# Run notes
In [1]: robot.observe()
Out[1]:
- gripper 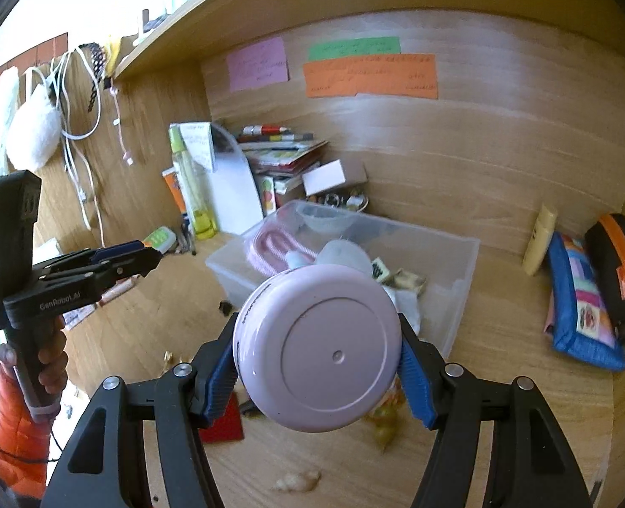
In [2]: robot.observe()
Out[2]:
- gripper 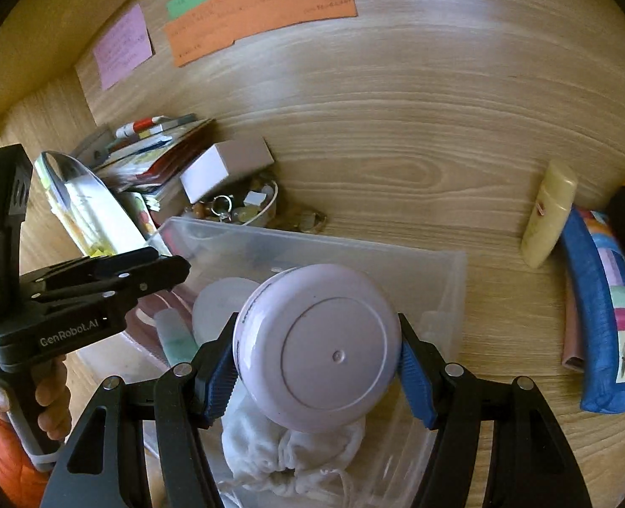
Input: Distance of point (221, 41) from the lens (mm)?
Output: Around 181 millimeters.
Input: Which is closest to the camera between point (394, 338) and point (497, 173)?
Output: Should be point (394, 338).
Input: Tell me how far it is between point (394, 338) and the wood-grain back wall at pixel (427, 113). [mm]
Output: roughly 188 millimeters
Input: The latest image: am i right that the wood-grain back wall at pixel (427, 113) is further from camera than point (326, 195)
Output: no
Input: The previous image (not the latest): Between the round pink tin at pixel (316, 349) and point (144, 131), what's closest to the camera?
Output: The round pink tin at pixel (316, 349), I think.
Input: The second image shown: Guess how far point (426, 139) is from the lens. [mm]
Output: Its depth is about 198 millimeters.
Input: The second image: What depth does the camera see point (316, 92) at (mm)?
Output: It's about 202 millimeters away.
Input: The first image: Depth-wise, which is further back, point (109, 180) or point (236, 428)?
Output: My answer is point (109, 180).
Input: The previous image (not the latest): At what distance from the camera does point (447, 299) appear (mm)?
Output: 272 millimeters.
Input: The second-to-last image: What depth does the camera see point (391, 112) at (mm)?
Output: Roughly 317 millimeters.
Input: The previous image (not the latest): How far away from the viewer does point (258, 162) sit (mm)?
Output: Close to 358 millimeters.
